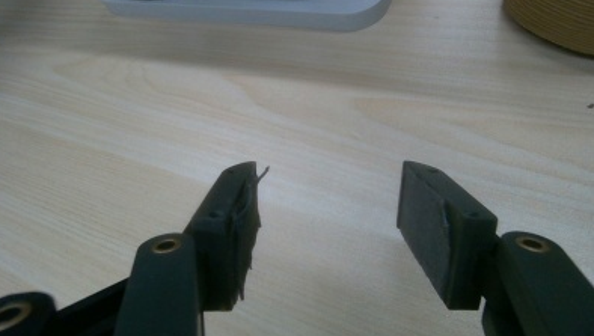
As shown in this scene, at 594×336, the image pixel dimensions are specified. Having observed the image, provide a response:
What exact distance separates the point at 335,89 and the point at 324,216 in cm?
7.0

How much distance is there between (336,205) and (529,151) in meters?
0.083

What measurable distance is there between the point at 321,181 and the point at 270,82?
72mm

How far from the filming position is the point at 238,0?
0.214 metres

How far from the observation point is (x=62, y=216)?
0.621 feet

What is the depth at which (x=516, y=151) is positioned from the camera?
13.5cm

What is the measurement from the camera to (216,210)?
0.074 meters

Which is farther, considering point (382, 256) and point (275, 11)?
point (275, 11)

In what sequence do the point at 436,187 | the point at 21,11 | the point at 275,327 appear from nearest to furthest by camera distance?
the point at 436,187
the point at 275,327
the point at 21,11

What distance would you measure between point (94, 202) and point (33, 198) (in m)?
0.048

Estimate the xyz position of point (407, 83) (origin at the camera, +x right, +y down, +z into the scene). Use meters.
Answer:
(0.056, -0.043, 0.164)

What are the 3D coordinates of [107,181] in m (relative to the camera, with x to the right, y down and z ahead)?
(-0.110, 0.008, 0.191)

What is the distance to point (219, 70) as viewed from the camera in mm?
207

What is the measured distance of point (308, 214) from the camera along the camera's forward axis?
0.150 metres

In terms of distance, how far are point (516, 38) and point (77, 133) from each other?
0.861ft

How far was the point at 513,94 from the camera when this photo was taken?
146 millimetres

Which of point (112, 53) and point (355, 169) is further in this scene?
point (112, 53)

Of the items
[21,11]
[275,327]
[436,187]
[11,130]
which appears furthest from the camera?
[21,11]

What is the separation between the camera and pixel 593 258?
11.3 cm

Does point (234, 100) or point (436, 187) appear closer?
point (436, 187)

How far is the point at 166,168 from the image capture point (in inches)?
7.24

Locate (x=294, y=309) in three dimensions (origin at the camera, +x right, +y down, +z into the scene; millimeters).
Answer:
(-1, 58, 134)

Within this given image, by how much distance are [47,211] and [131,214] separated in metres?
0.061
